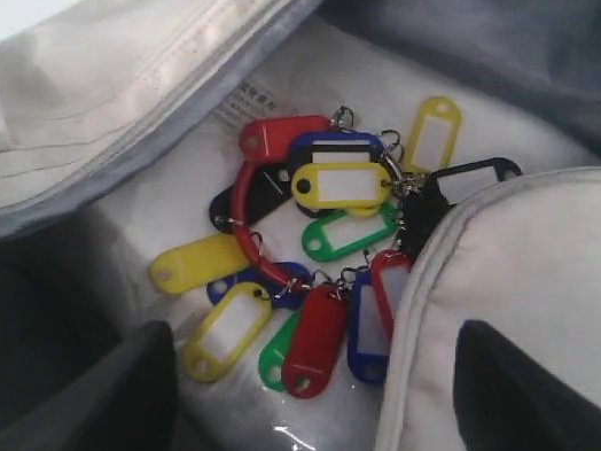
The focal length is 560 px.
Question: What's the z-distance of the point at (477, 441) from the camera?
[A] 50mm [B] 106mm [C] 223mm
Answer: B

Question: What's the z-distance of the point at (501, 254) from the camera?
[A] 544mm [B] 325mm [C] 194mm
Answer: C

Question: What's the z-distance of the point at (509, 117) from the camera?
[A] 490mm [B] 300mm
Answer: B

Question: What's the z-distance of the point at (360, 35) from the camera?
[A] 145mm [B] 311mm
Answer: B

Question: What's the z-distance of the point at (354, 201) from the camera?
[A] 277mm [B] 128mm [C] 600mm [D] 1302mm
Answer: A

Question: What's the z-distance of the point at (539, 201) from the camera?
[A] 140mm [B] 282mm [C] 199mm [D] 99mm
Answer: C

